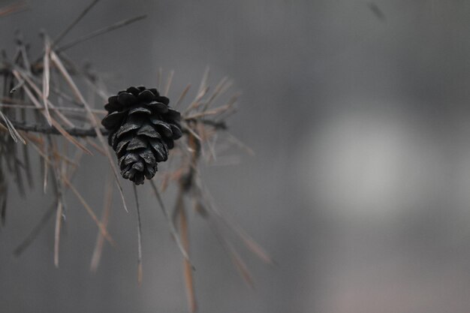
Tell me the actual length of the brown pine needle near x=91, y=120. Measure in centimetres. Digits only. 8.9
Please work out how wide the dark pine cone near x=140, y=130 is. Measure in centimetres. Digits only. 4.0
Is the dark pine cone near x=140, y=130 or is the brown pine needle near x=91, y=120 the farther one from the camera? brown pine needle
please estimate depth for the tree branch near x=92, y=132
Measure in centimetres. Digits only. 38.2
